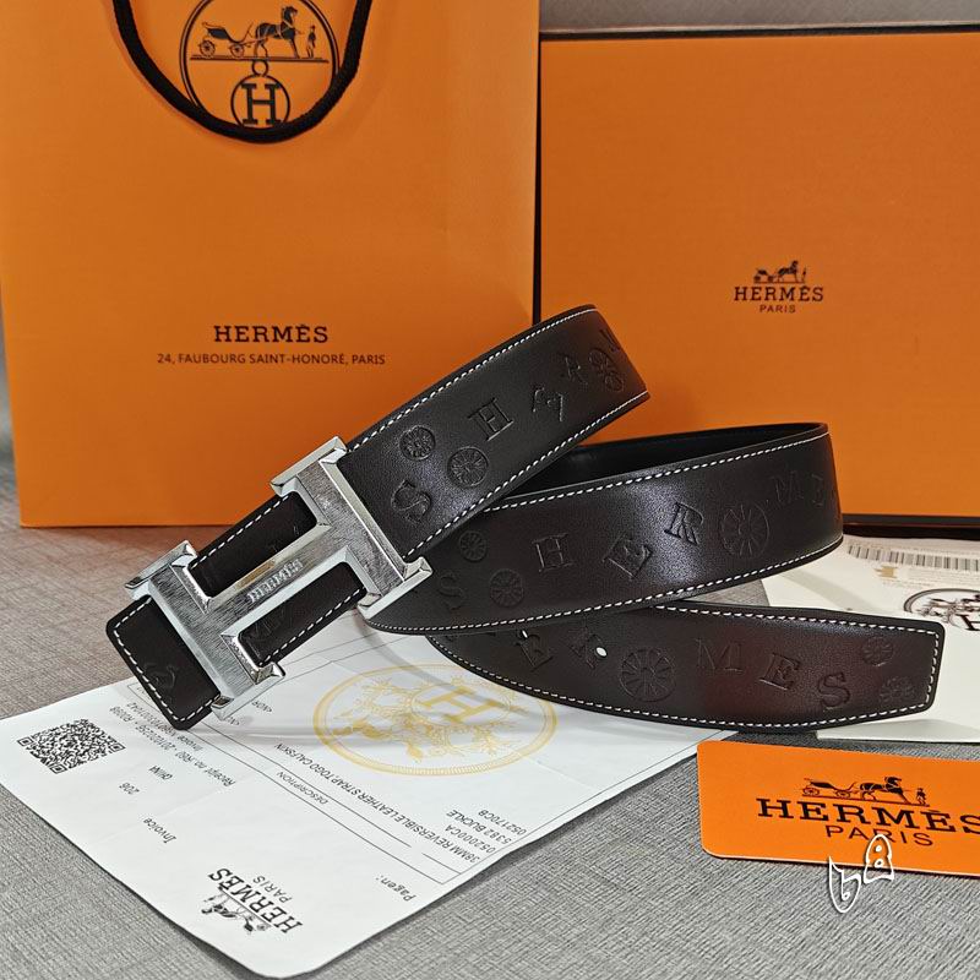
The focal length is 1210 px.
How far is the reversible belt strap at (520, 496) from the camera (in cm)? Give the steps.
Endpoints: (105, 627), (940, 627)
Physical span ≈ 27.3 cm
Apparent span = 940 - 105 = 835 px
Distance = focal length × physical span / apparent span = 1210 × 27.3 / 835 = 39.6 cm
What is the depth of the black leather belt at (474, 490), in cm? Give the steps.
Endpoints: (105, 631), (942, 631)
Physical span ≈ 27.3 cm
Apparent span = 942 - 105 = 837 px
Distance = focal length × physical span / apparent span = 1210 × 27.3 / 837 = 39.5 cm
